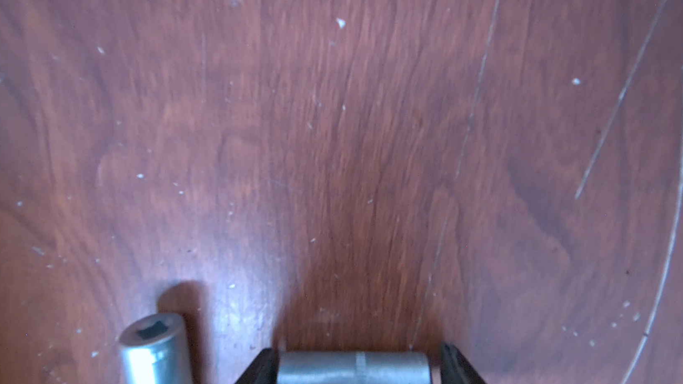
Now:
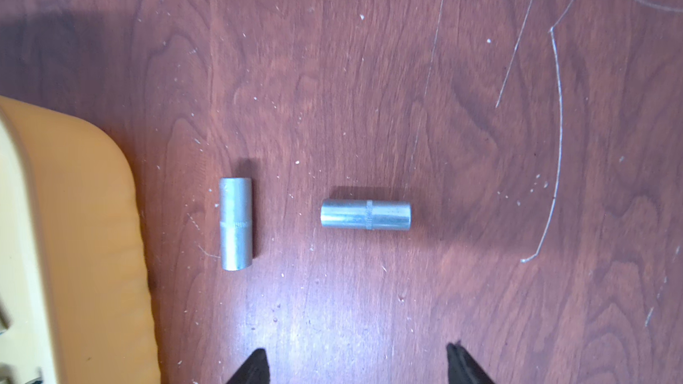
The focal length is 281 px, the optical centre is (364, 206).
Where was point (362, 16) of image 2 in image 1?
[341, 22]
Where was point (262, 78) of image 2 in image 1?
[150, 139]
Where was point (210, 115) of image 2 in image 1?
[55, 205]
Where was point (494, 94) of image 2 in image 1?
[576, 176]
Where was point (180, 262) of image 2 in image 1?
out of view
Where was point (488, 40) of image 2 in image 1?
[576, 80]
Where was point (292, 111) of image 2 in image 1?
[215, 200]
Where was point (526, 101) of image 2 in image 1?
[625, 189]
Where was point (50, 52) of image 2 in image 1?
out of view
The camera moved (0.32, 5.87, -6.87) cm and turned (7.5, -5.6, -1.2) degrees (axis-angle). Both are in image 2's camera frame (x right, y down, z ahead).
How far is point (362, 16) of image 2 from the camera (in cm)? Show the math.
Match in image 1: (341, 22)
Lens distortion: small, but non-square pixels can throw off triangulation
Depth by eye ~ 15.0 cm
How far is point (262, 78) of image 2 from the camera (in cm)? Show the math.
Match in image 1: (150, 139)
Lens distortion: small, but non-square pixels can throw off triangulation
Depth by eye ~ 15.8 cm
